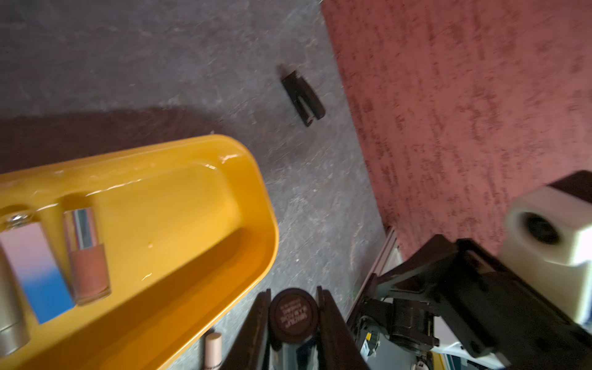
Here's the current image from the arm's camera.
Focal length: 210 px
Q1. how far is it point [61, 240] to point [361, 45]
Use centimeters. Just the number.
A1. 72.1

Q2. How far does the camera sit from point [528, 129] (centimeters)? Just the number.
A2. 46.2

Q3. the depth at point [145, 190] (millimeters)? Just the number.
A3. 226

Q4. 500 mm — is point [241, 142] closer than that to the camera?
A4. Yes

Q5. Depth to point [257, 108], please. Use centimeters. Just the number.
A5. 36.6

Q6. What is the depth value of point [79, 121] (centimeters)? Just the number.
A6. 19.9

